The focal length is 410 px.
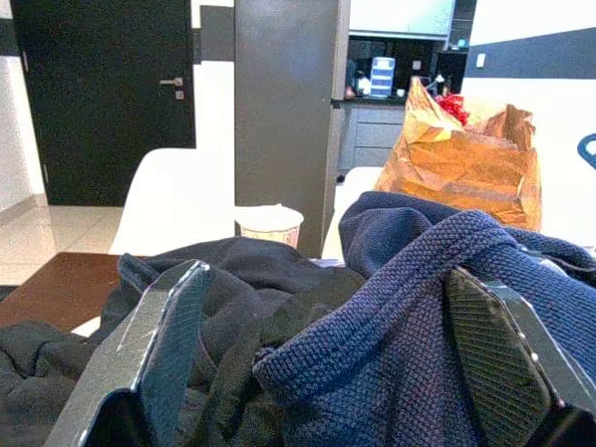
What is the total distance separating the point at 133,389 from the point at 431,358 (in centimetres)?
6.8

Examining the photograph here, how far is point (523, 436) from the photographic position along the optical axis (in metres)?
0.071

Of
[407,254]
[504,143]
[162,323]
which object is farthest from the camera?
[504,143]

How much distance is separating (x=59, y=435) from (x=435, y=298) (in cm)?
8.2

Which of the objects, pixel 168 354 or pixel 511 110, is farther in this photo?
pixel 511 110

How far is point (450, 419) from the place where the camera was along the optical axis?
9.2 centimetres

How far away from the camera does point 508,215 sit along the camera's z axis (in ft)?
1.241

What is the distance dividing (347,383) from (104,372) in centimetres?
5.7

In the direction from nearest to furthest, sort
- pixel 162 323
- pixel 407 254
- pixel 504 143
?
pixel 162 323, pixel 407 254, pixel 504 143

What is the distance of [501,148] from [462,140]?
33mm

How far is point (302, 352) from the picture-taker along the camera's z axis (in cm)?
9.2

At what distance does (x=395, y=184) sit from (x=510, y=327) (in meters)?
0.347

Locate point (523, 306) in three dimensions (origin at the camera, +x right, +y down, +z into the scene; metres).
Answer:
(0.046, 0.017, 0.082)

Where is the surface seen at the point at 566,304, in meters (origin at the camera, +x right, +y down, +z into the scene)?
(0.074, 0.022, 0.110)

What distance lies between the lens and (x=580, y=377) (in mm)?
70

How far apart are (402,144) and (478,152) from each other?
0.250ft

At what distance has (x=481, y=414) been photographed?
0.083 metres

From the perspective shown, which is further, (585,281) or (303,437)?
(585,281)

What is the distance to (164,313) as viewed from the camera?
8.0 cm

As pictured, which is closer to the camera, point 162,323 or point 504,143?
point 162,323

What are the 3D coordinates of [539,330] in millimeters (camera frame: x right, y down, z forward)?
(47, 21, 78)

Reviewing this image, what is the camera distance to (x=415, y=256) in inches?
4.26

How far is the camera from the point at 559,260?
0.136 metres
